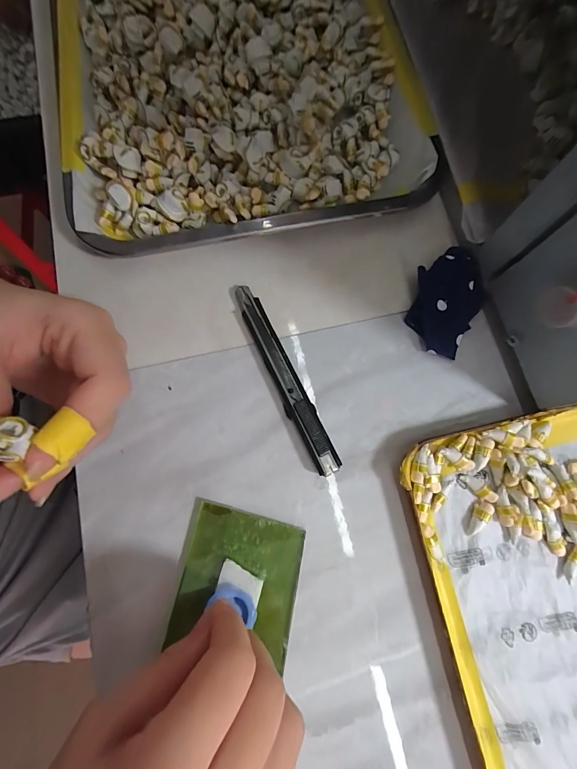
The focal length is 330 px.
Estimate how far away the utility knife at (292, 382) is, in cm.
21.6
